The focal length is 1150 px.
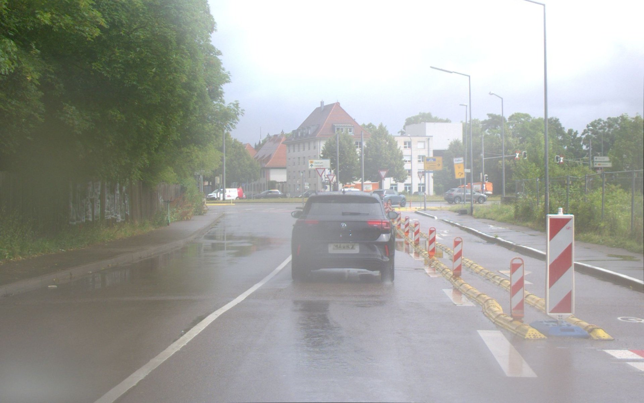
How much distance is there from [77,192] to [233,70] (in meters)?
12.0

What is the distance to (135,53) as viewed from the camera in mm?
29314

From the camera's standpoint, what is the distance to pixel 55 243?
28.0 metres

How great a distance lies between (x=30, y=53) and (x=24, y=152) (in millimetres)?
6065

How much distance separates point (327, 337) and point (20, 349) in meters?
7.71

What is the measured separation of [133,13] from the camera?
91.1ft

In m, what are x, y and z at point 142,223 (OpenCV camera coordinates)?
(-6.76, 0.97, 43.68)

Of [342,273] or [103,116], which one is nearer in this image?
[342,273]

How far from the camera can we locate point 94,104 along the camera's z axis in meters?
28.2

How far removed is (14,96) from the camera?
22838mm

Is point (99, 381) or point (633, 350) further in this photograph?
point (633, 350)

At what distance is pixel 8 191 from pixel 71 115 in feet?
7.84

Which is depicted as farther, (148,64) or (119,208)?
(119,208)

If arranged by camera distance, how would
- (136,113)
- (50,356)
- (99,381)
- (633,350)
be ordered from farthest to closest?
(136,113) > (633,350) > (50,356) > (99,381)

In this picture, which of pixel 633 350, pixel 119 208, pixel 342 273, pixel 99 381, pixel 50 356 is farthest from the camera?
pixel 119 208

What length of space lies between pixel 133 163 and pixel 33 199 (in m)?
6.98

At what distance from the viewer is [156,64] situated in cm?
2785

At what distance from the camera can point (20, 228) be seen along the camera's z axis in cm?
2523

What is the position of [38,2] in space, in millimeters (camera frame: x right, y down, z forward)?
(-5376, -3679, 21916)

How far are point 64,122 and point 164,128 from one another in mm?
4321

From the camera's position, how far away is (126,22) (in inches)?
1086

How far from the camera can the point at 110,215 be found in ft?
122

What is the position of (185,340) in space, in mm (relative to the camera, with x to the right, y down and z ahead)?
(-1379, 1466, 11845)
